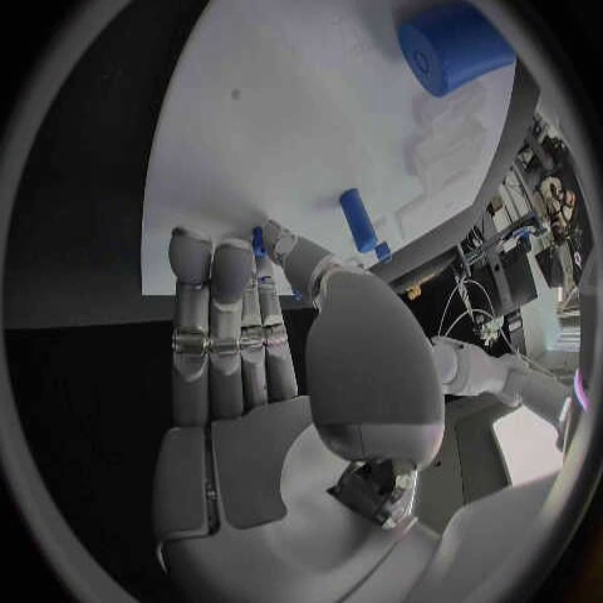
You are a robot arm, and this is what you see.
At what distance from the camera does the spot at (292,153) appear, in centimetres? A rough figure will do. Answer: 9
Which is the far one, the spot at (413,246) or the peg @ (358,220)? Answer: spot at (413,246)
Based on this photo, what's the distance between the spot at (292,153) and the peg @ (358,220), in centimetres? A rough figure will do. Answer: 6
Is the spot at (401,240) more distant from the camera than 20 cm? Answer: Yep
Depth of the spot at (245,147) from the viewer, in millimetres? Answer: 73
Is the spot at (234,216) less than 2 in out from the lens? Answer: Nope
